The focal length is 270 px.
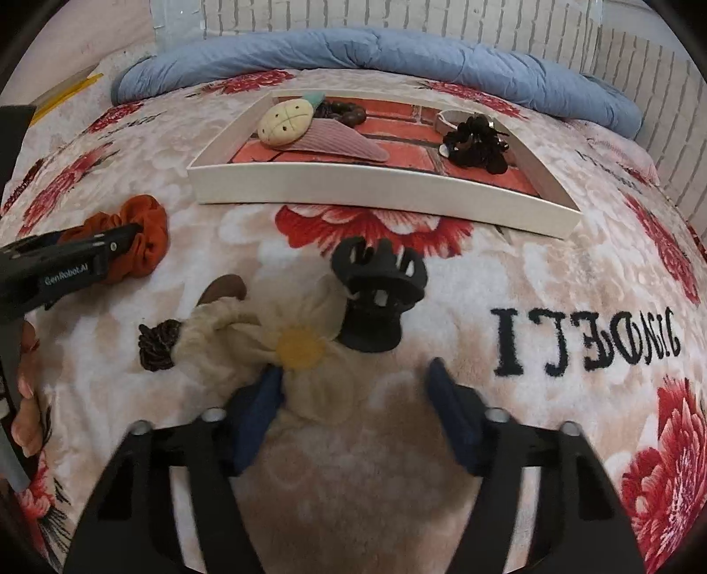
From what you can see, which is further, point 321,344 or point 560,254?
point 560,254

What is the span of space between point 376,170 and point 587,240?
0.715ft

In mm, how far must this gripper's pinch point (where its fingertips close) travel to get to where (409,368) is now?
26

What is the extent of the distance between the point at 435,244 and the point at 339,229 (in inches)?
2.55

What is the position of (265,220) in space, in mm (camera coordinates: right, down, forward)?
(-62, -48, 177)

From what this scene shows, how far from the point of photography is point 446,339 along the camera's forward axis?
0.132m

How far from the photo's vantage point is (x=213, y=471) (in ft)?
0.167

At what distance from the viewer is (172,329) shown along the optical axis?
11.3 cm

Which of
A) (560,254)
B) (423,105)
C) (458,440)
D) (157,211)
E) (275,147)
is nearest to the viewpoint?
(458,440)

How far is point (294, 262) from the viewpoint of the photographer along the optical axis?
0.157m

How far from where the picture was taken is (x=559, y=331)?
0.448ft

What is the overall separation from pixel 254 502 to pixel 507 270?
196mm

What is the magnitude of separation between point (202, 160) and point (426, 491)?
0.252 m

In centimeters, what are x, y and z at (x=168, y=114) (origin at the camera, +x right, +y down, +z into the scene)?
(-38.4, -36.1, 37.3)

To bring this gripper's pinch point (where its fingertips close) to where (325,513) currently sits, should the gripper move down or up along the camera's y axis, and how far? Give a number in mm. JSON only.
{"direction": "down", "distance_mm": 48}

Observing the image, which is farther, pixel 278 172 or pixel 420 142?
pixel 420 142

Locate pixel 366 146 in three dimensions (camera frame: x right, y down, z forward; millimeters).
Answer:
(11, -128, 221)

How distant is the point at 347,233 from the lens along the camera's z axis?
17.2cm

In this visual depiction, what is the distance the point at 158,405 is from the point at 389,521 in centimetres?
11.5

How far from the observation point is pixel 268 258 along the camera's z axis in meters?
0.158

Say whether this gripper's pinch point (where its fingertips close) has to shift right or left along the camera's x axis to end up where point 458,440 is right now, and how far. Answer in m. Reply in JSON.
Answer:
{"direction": "right", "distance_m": 0.031}

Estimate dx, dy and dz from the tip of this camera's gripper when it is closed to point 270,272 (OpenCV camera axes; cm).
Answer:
(-5.0, -4.7, 2.2)

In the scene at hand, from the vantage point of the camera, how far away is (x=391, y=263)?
0.109 m

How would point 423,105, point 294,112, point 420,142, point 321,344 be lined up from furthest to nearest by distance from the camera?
point 423,105
point 420,142
point 294,112
point 321,344

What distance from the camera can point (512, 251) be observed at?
0.586 ft

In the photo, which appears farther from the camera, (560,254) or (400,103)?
(400,103)

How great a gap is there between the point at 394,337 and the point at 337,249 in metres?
0.048
